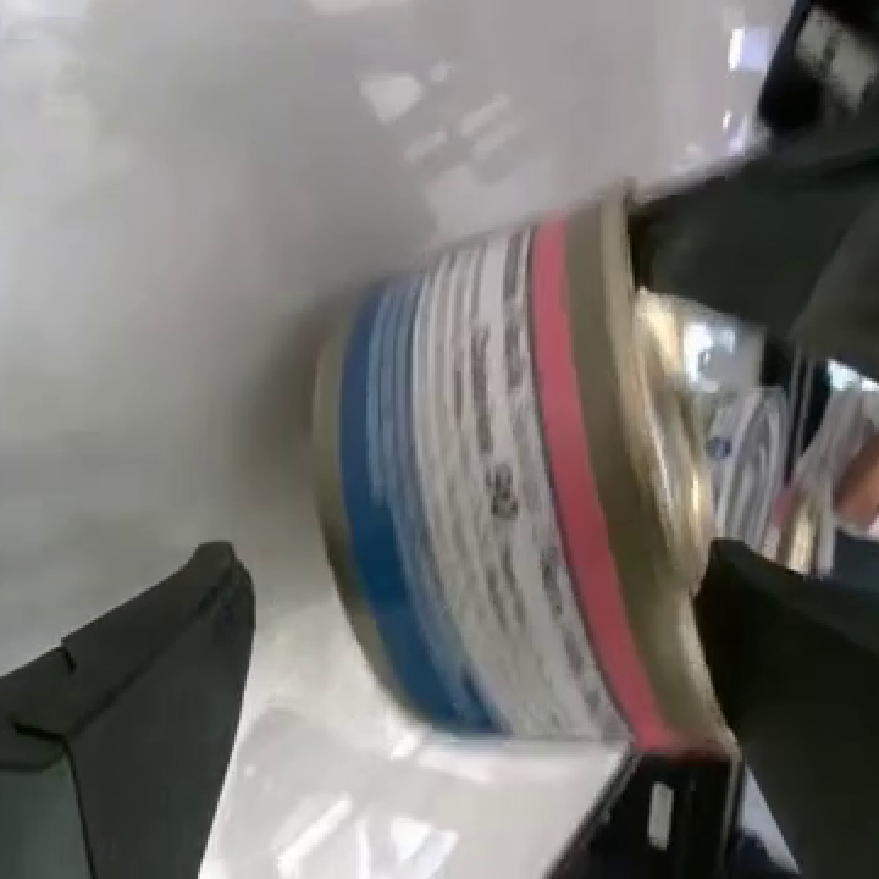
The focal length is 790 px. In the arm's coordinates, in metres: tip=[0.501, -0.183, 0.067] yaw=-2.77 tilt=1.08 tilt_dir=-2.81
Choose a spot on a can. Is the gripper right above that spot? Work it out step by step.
Can: at (516, 501)
Where the gripper would land: (473, 584)
Error right in the picture ≈ 0.000 m
Error up in the picture ≈ 0.014 m
Picture right, in the arm's axes = (cos(yaw), sin(yaw)) = (cos(-2.77), sin(-2.77)) = (-0.932, -0.363)
Picture up, in the arm's axes = (-sin(yaw), cos(yaw)) = (0.363, -0.932)
Move = error right × picture right + error up × picture up = 0.000 × (-0.932, -0.363) + 0.014 × (0.363, -0.932) = (0.005, -0.013) m
Goal = tip + move = (0.501, -0.183) + (0.005, -0.013) = (0.506, -0.196) m
Length of the move = √(0.005² + (-0.013)²) = 0.014 m
Lined up (within 0.02 m)? 0.014 < 0.02, so yes
